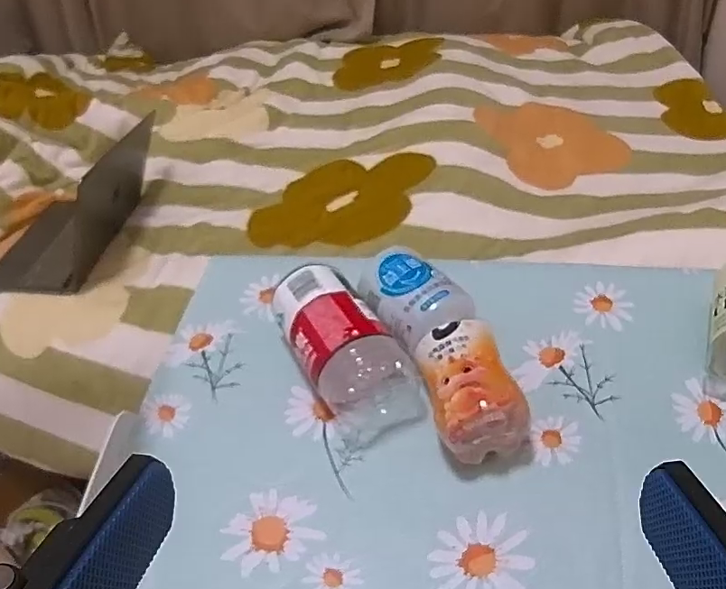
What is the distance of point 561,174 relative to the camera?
35.36 inches

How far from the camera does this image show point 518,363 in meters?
0.411

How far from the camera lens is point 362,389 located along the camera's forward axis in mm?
358

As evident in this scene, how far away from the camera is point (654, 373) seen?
387 millimetres

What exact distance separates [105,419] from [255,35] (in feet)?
3.857

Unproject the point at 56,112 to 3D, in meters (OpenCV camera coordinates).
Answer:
(-0.687, -0.402, 1.058)

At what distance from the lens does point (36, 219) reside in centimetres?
97.2

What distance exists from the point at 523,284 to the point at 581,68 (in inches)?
38.43

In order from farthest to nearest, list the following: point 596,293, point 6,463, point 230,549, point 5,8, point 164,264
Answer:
point 5,8
point 6,463
point 164,264
point 596,293
point 230,549

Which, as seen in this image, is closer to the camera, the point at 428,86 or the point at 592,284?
the point at 592,284

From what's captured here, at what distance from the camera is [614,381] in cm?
38.8

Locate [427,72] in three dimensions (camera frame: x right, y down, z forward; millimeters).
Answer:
(132, -476, 1124)

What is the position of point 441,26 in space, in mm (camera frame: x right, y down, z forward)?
(212, -772, 1462)

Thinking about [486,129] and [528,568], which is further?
[486,129]

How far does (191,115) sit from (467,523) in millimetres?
1046

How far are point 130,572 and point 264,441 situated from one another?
0.303 metres

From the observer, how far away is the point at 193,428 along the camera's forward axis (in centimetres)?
39.9

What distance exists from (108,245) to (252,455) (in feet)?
2.204

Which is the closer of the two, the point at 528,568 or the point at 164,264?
the point at 528,568

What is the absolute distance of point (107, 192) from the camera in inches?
32.38

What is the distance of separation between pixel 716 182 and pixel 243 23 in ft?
4.231

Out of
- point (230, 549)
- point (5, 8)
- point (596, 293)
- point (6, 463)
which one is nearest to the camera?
point (230, 549)

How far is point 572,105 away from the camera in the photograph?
1.055 metres
